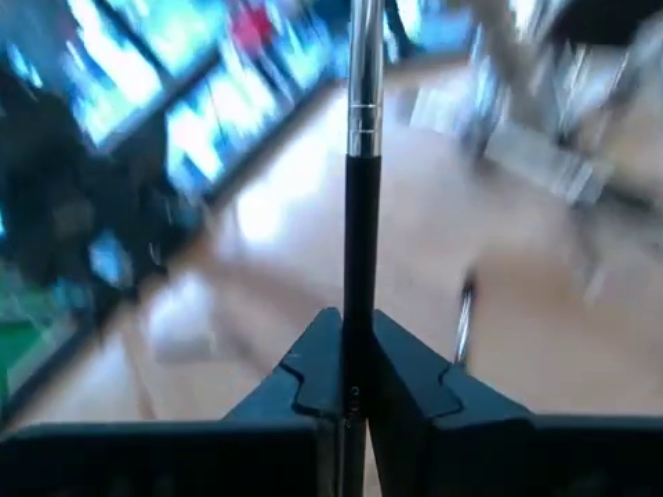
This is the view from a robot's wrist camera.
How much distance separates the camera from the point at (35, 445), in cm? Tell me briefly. 3.3 centimeters or so.
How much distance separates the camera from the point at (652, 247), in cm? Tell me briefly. 22.5 centimeters or so.
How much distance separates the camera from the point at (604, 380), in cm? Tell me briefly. 19.8 centimeters or so.
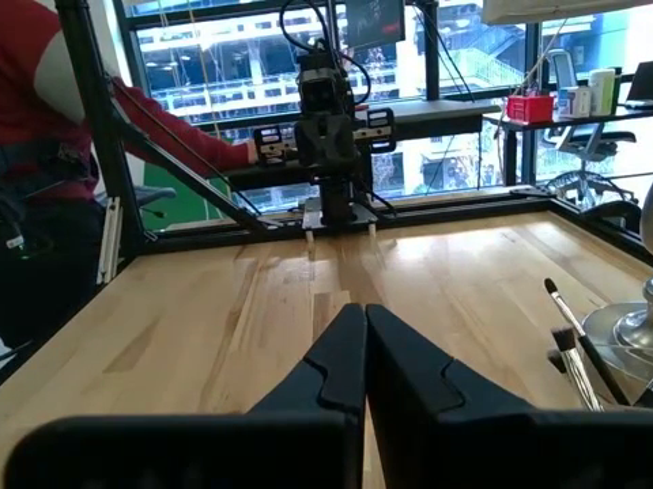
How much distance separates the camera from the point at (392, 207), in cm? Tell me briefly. 79.8 centimeters or so.
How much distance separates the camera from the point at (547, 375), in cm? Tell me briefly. 36.2 centimeters or so.
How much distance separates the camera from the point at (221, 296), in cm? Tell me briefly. 57.8 centimeters or so.
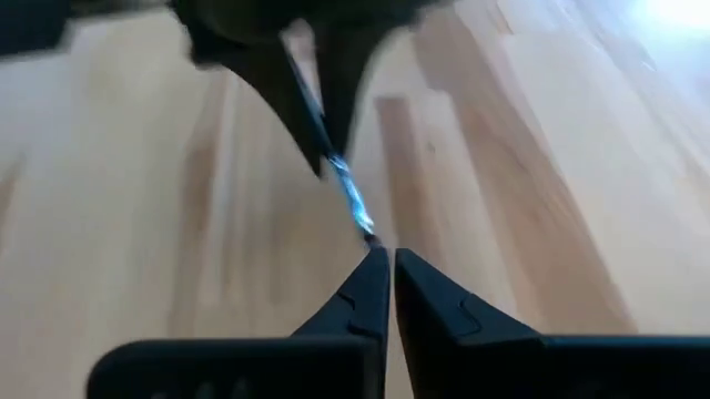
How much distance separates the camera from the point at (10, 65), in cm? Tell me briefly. 23.1 centimeters or so.
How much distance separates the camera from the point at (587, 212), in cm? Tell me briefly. 16.6 centimeters or so.
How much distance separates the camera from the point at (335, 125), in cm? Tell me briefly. 14.0 centimeters or so.
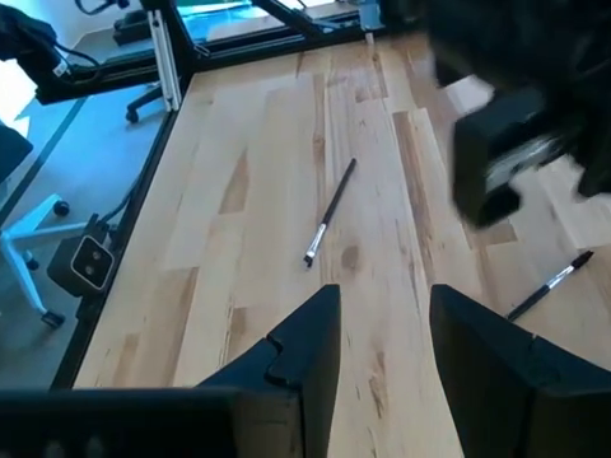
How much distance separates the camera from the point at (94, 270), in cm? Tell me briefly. 42.4 centimeters or so.
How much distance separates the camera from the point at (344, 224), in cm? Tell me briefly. 41.6 centimeters or so.
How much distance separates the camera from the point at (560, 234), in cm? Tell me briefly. 34.2 centimeters or so.
